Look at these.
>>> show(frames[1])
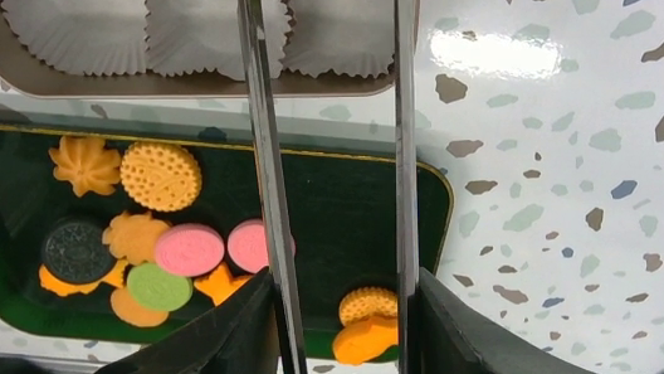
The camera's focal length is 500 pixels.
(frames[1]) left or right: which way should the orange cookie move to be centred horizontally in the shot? right
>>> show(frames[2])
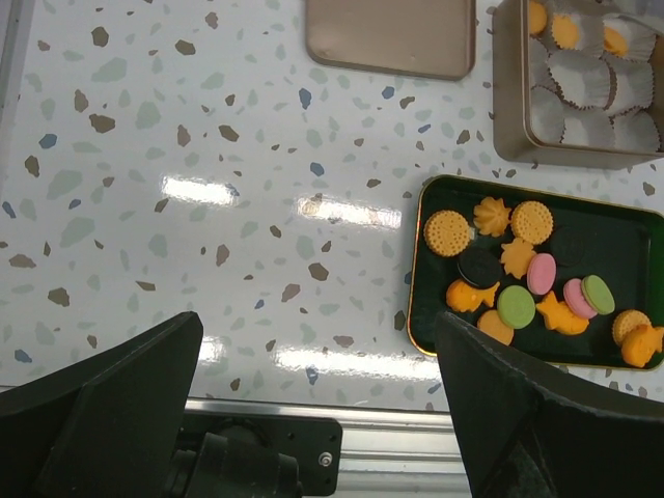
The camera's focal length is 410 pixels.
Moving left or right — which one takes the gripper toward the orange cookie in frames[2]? right
